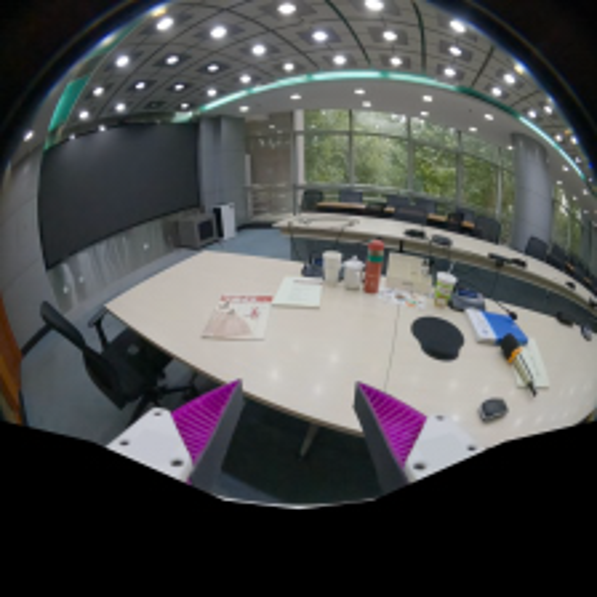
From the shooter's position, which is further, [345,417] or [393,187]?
[393,187]

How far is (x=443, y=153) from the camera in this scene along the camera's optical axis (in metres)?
3.697

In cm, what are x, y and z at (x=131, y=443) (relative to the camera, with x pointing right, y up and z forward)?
(-7.0, -6.1, 6.2)

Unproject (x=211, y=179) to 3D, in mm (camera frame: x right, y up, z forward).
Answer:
(-1906, 2582, 4387)

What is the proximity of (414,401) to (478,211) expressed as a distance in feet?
18.818

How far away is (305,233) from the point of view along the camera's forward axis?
225.4cm

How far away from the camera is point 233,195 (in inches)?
195.72

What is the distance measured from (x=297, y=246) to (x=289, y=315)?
2194 mm

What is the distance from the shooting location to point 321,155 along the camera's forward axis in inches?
190.70

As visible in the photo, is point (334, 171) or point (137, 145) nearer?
point (137, 145)

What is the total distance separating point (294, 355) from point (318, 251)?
75.66 inches

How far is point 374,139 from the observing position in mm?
4211

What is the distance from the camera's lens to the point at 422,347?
25.49 inches

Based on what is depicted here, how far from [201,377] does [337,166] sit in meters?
5.223

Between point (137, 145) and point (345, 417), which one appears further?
point (137, 145)

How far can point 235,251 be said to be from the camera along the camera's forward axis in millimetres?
3968

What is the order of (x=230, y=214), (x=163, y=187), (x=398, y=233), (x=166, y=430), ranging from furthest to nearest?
(x=230, y=214)
(x=163, y=187)
(x=398, y=233)
(x=166, y=430)

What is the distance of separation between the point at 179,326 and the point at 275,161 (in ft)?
18.053

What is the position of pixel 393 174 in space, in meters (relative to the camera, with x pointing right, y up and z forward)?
(2.151, 2.815, 4.477)

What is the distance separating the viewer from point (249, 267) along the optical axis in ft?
4.117

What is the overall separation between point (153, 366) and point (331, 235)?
1.844 m

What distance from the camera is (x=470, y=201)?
3.937 meters

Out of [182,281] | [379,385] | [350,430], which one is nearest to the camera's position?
[350,430]
